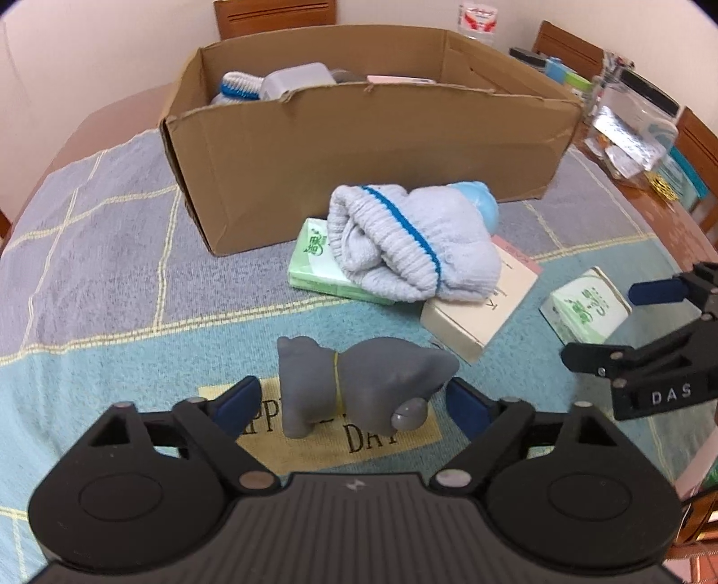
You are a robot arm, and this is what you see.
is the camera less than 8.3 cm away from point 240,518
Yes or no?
Yes.
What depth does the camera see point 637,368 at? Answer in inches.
Around 4.4 in.
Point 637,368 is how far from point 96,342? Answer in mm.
Around 305 mm.
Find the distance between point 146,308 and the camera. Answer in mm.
Around 186 mm.
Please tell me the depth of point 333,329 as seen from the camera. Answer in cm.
Around 18.3 cm.
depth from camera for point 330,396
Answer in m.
Around 0.122 m.
